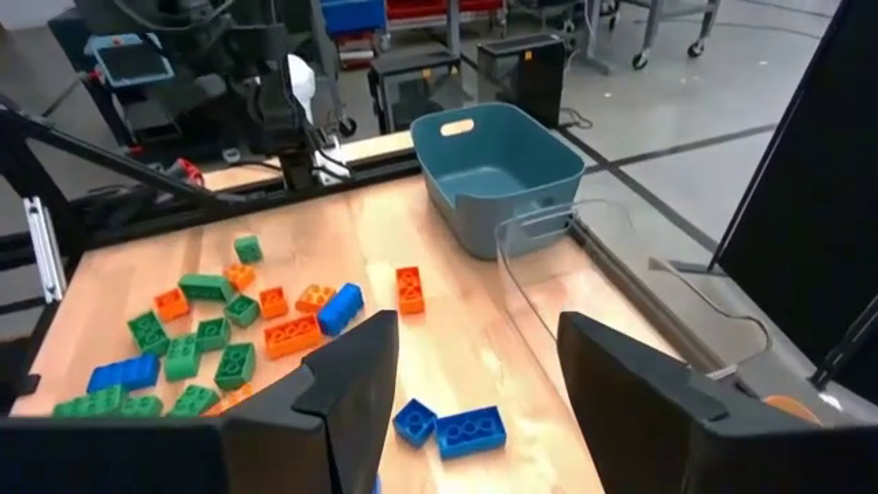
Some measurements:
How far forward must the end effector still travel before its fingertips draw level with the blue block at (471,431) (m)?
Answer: 0.243 meters.
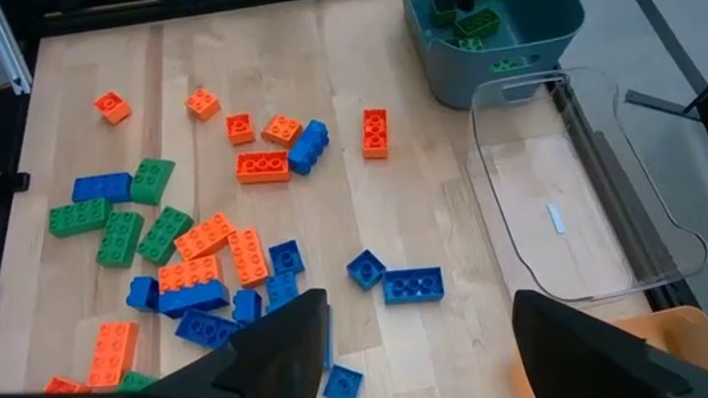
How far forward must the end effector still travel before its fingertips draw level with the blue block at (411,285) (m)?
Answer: 0.329 meters.
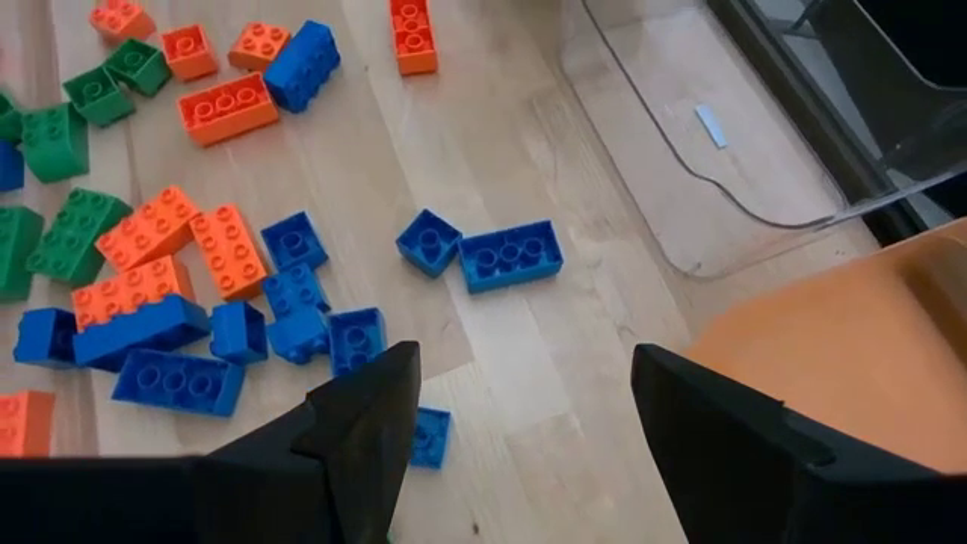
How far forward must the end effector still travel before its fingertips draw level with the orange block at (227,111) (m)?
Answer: 0.283 meters.
